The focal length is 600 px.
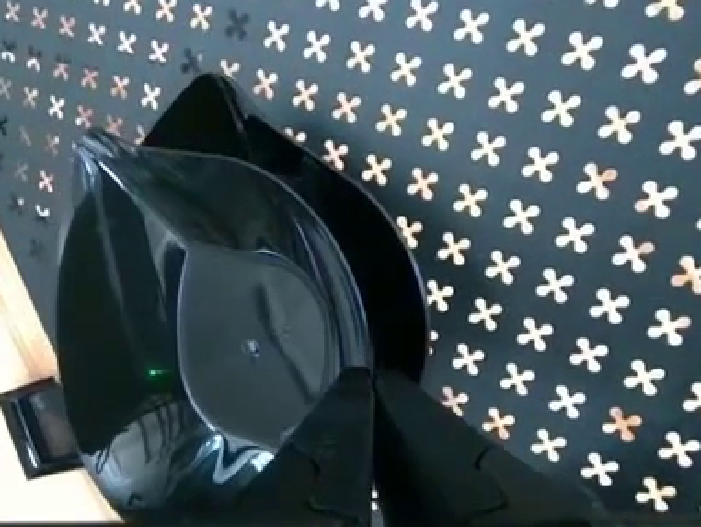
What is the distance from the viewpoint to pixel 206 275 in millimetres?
128

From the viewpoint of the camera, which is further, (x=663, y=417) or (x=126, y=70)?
(x=126, y=70)

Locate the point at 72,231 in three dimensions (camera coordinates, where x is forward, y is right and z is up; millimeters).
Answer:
(137, -65, 8)

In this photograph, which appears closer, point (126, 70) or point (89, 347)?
point (89, 347)

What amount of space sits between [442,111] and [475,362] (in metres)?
0.06

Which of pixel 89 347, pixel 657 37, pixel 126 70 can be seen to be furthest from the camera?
pixel 126 70

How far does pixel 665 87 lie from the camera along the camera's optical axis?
0.373ft

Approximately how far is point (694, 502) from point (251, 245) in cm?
10.5

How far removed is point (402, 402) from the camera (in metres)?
0.09

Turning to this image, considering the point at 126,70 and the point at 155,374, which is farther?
the point at 126,70

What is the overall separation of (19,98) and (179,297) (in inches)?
3.95

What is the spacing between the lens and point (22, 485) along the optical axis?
0.41 metres

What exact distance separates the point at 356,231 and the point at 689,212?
0.216 ft

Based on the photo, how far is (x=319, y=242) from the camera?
5.15 inches

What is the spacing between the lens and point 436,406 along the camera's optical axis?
0.09 metres

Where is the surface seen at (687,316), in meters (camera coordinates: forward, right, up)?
(0.117, 0.064, -0.010)

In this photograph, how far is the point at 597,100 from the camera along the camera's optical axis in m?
0.12

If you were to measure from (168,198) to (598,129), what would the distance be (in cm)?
9.0

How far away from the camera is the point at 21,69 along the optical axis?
0.580 ft

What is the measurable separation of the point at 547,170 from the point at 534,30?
28 millimetres

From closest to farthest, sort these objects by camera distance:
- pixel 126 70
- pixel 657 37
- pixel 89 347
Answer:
pixel 657 37 → pixel 89 347 → pixel 126 70

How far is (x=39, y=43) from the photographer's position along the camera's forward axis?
17.3 cm

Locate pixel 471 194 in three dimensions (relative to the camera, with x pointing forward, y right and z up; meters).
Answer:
(0.130, 0.026, 0.015)
